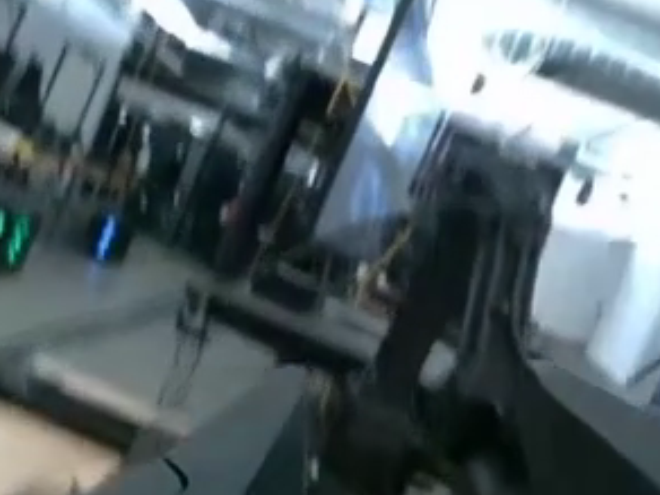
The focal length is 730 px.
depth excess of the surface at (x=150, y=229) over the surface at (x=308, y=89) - 378cm
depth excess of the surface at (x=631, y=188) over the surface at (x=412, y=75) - 344cm
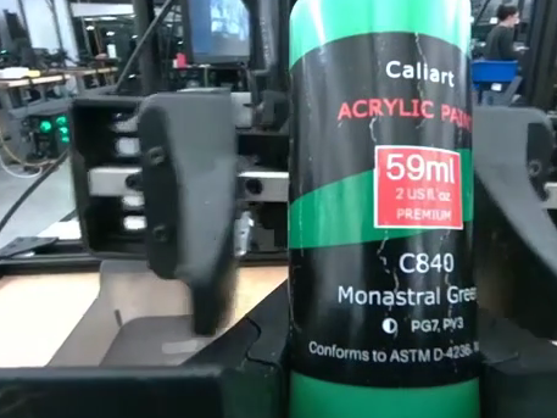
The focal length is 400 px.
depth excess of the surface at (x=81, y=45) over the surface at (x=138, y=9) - 377cm
